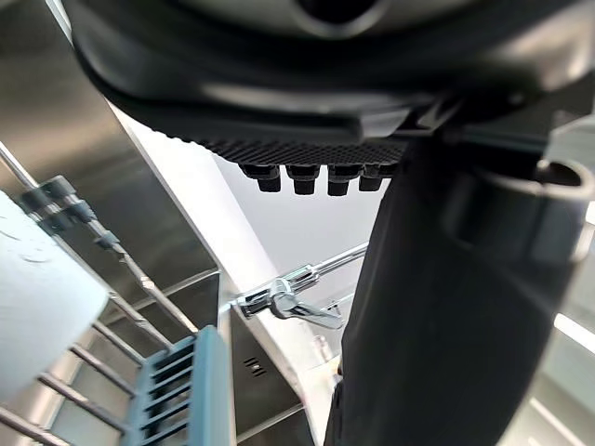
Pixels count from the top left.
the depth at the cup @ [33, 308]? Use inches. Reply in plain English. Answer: The range from the camera to the cup @ [33, 308] is 4.6 inches.
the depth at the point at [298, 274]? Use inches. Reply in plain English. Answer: The range from the camera to the point at [298, 274] is 18.8 inches.
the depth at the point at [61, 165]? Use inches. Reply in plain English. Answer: The range from the camera to the point at [61, 165] is 11.2 inches.
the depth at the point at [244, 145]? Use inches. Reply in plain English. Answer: The range from the camera to the point at [244, 145] is 2.4 inches.
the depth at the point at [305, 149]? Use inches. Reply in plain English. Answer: The range from the camera to the point at [305, 149] is 2.6 inches.
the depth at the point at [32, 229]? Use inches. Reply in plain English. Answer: The range from the camera to the point at [32, 229] is 5.5 inches.
